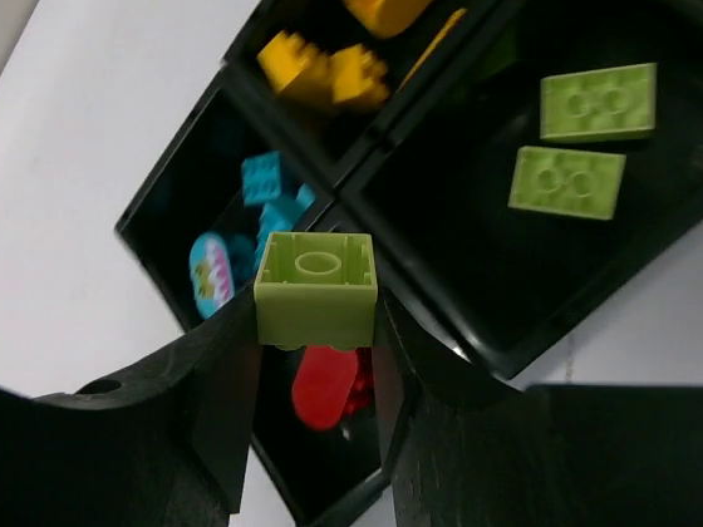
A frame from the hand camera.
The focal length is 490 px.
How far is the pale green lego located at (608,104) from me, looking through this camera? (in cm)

23.9 cm

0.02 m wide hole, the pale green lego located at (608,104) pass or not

no

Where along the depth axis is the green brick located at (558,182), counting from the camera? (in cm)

24.6 cm

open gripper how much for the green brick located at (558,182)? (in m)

0.032 m

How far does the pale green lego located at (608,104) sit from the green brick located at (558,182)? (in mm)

44 mm

